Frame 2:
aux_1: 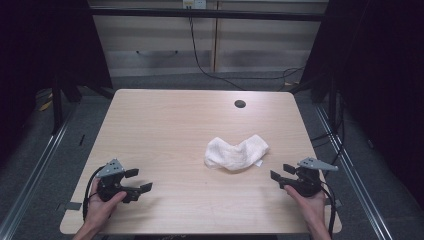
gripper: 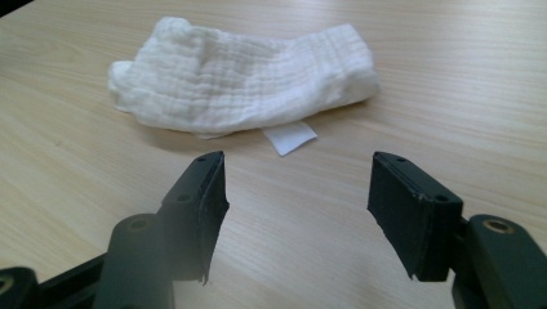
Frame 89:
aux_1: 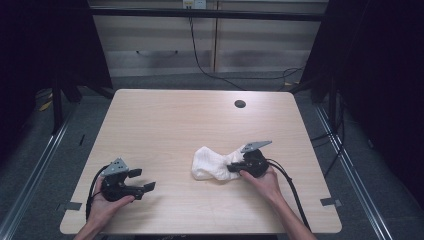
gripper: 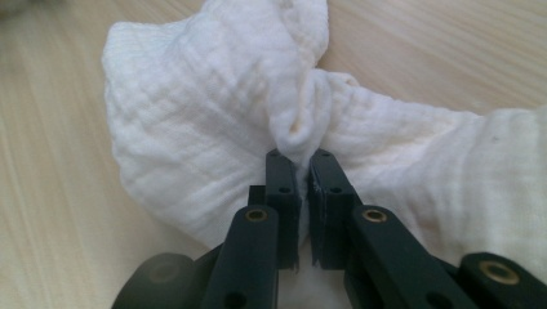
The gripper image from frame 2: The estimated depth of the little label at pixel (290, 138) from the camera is 19.2 cm.
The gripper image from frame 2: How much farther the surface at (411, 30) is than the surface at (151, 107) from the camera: 5.6 cm.
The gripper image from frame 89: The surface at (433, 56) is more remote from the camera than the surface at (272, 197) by 5.8 cm.
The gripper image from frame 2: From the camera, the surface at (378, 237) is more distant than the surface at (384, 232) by 4.9 cm.
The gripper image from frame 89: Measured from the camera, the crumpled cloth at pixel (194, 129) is 10.9 cm away.
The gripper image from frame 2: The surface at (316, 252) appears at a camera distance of 14.1 cm.
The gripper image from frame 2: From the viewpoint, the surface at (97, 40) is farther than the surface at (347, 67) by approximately 15.5 cm.
